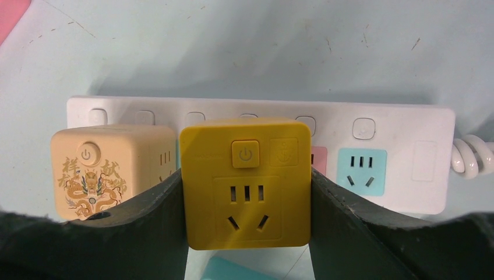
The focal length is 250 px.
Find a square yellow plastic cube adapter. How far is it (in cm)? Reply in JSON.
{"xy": [244, 182], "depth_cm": 11.1}
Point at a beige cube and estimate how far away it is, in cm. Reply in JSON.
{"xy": [110, 169], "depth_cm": 14.2}
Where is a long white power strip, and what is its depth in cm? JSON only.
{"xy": [402, 125], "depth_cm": 17.6}
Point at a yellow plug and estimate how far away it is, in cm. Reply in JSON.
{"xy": [244, 157], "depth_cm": 10.9}
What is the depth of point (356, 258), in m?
0.071
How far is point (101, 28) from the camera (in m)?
0.230
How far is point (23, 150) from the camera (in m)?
0.252
